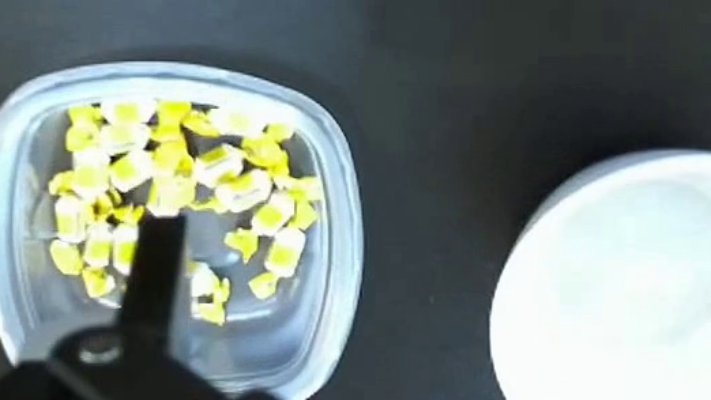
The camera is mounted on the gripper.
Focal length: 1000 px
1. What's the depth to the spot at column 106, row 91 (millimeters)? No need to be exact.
468 millimeters
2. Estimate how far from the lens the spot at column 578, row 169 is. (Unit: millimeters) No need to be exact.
484 millimeters
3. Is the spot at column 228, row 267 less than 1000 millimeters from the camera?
yes
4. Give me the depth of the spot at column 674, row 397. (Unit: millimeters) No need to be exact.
493 millimeters
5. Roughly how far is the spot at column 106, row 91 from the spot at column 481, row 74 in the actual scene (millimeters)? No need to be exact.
177 millimeters
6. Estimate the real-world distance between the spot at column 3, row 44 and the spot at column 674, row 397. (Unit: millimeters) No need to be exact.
367 millimeters
